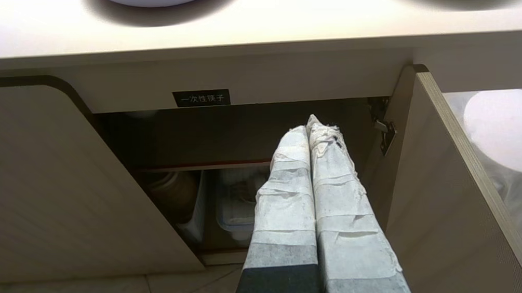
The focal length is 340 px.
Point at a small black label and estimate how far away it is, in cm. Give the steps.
Position in the image: (202, 98)
Opposite edges: (175, 100), (230, 97)
Apparent size = sqrt((230 - 175)**2 + (100 - 97)**2) = 55 px
True size ~ 6.8 cm
Depth = focal length * true size / apparent size = 340 * 6.8 / 55 = 42.0 cm
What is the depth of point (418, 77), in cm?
36.6
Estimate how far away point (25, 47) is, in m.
0.334
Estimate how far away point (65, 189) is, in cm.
55.8
